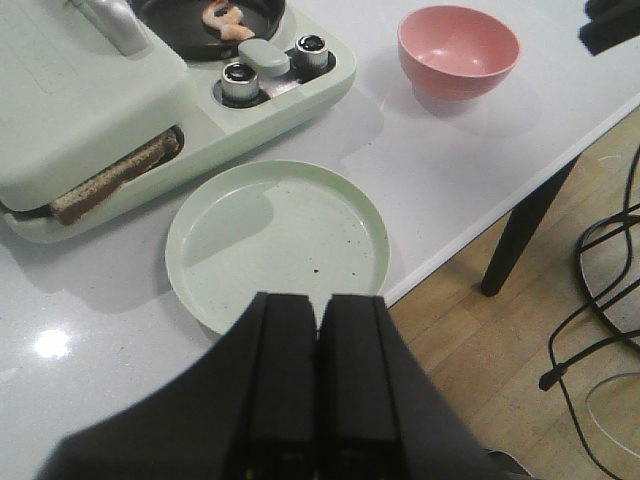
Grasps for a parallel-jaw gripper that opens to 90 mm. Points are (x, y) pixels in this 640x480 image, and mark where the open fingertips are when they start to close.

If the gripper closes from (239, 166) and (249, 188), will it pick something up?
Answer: Yes

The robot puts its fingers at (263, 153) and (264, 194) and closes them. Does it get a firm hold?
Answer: Yes

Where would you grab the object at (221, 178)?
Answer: [[256, 157], [268, 190]]

